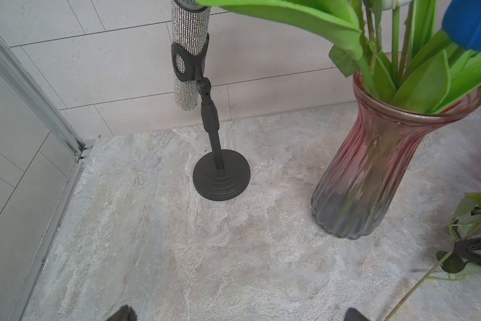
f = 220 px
<question>Determine if the end effector, advanced 0.7 m along its pointing direction, would still be short of the black round stand at 219,185.</question>
<answer>No</answer>
<question>To aim at the microphone at 189,13, where should the TCP go, across and up or down (metres)?</question>
<answer>Left: 0.048 m / up: 0.137 m</answer>
<question>How far forward, along the gripper's axis, is the microphone at 189,13 from the tips of the jaws (metres)?</question>
<answer>~0.200 m</answer>
<question>The gripper needs to line up with the pink vase at 360,180; what side-to-side move does that take (metres)?</question>
<answer>Right: 0.146 m</answer>
